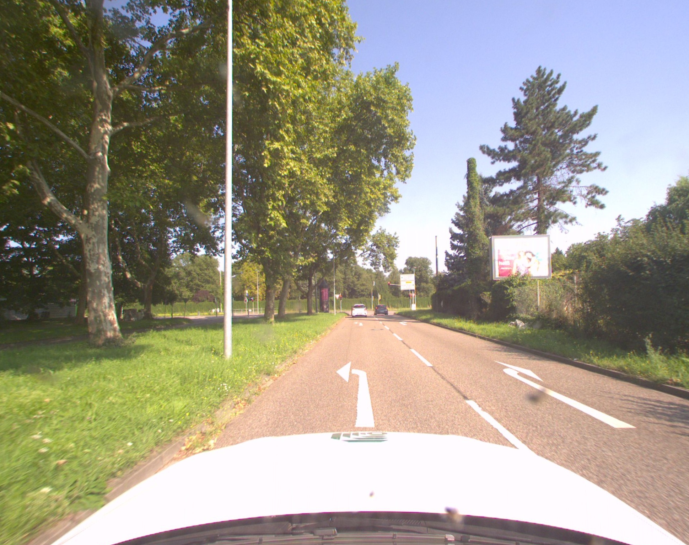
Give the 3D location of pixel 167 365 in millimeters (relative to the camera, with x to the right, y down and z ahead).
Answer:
(-2901, 1527, 5673)

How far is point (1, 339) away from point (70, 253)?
83.8 feet

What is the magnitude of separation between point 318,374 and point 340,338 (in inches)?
299

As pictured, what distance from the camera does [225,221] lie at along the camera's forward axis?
7.83 meters

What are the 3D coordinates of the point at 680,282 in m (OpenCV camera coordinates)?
(7.22, 0.22, 7.18)

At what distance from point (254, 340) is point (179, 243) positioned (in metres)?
31.2

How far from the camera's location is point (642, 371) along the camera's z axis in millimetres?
6195

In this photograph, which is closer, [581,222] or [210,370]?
[210,370]

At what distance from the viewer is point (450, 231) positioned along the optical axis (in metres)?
36.4

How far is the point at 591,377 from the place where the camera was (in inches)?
249

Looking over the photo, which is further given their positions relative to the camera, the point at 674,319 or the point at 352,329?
the point at 352,329

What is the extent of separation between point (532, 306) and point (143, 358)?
17460 millimetres

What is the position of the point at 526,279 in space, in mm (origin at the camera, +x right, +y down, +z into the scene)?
(9553, 365, 17779)

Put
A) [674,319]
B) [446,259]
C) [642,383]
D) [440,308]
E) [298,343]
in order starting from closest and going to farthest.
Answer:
[642,383], [674,319], [298,343], [446,259], [440,308]

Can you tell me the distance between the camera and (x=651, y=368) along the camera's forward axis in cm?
606

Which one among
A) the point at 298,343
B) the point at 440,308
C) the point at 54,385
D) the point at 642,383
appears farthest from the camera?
the point at 440,308

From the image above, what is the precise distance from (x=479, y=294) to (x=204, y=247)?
31.1 meters

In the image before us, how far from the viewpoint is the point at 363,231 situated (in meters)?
34.1

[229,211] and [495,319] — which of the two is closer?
[229,211]

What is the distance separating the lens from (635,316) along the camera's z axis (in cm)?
825

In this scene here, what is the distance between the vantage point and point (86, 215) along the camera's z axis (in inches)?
443

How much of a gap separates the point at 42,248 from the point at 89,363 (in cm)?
3971

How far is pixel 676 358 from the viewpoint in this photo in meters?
6.52
